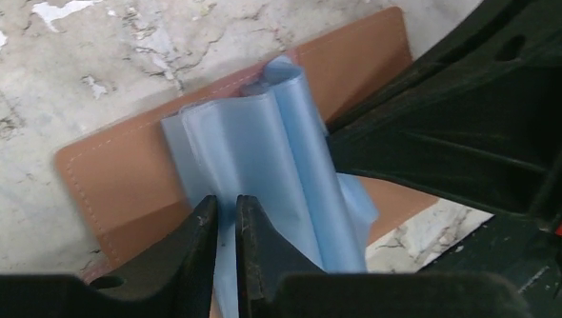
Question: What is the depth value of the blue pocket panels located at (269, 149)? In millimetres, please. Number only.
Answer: 141

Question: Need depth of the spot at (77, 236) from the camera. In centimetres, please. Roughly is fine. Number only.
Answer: 14

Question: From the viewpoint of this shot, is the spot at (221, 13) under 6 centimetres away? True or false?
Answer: False.

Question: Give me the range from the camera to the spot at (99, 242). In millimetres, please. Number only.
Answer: 138

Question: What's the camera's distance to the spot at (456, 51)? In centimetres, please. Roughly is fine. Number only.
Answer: 15

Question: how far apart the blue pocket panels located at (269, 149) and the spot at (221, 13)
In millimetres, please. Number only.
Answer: 56

